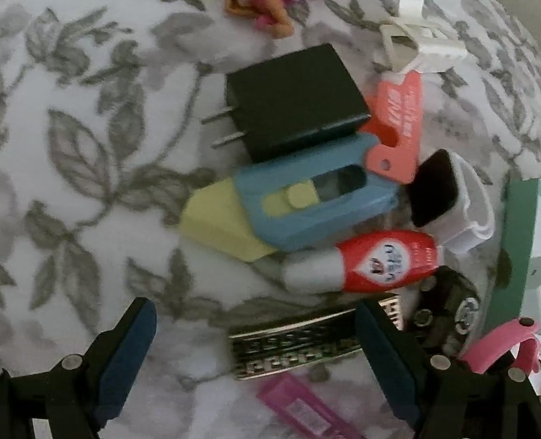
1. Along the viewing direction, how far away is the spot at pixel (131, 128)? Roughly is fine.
Depth: 5 in.
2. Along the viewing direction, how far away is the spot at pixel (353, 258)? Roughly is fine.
Depth: 5 in.
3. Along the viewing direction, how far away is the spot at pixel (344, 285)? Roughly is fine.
Depth: 5 in.
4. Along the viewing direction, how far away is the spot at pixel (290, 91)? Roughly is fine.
Depth: 4 in.
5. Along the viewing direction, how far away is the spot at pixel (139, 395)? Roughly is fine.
Depth: 4 in.
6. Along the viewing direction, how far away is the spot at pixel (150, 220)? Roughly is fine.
Depth: 5 in.
